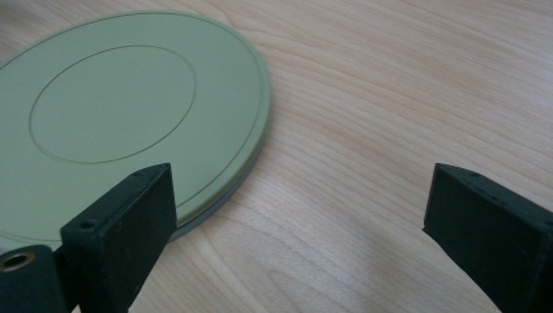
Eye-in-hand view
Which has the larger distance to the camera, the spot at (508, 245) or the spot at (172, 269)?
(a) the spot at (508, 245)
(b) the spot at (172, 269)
(b)
